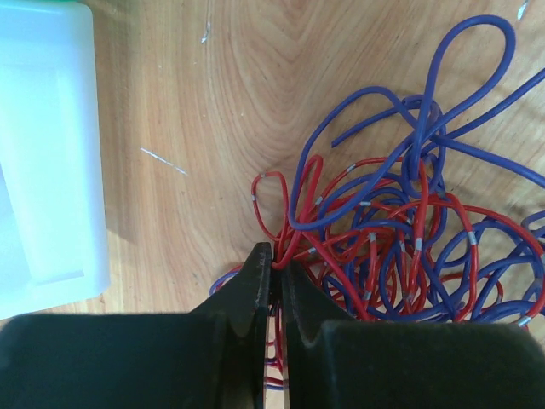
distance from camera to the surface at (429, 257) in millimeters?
approx. 119 mm
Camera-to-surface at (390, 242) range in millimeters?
approx. 116 mm
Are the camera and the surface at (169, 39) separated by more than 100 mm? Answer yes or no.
yes
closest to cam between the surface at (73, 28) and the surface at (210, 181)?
the surface at (73, 28)
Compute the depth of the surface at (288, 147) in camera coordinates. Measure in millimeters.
approx. 127 mm
